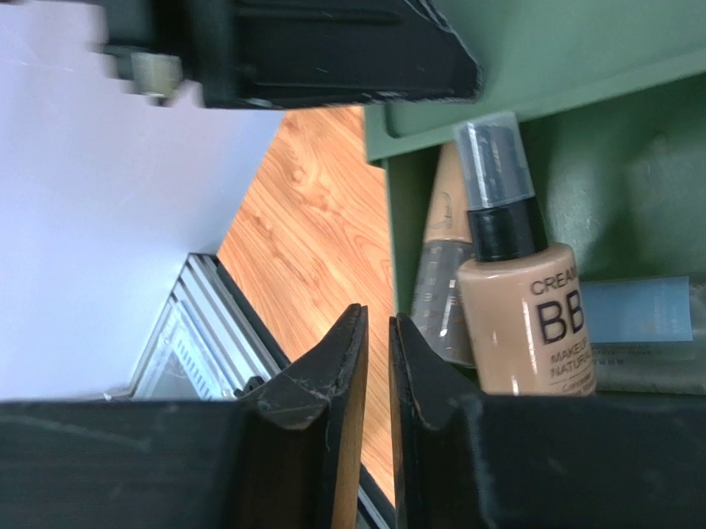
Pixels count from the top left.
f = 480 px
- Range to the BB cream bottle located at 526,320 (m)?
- It's about 0.137 metres away.
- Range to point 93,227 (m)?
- It's about 0.561 metres away.
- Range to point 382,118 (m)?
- It's about 0.180 metres away.
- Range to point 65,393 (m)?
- It's about 0.713 metres away.
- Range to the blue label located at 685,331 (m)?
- It's about 0.142 metres away.
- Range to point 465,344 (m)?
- It's about 0.177 metres away.
